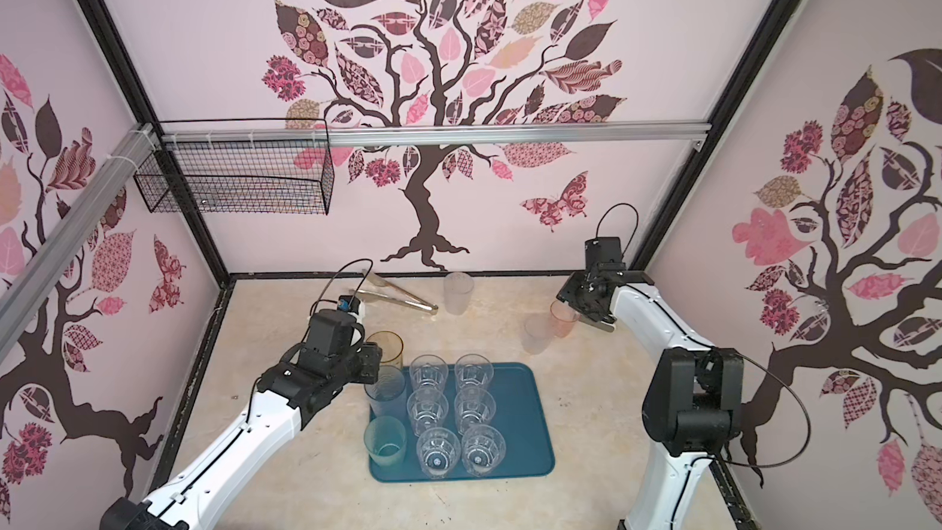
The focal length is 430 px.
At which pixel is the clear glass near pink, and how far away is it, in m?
(429, 372), 1.008 m
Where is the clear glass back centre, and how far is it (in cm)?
(483, 448), 89.8 cm
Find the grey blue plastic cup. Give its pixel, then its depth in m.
(385, 399), 0.926 m
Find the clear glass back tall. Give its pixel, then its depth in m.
(458, 286), 1.123 m
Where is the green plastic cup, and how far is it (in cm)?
(385, 436), 86.8 cm
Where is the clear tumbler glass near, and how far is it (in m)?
(471, 406), 0.942 m
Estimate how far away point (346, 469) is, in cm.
88.8
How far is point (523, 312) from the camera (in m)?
1.148
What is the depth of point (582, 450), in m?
0.914
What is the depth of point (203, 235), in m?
1.116
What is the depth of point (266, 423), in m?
0.511
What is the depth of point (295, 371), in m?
0.579
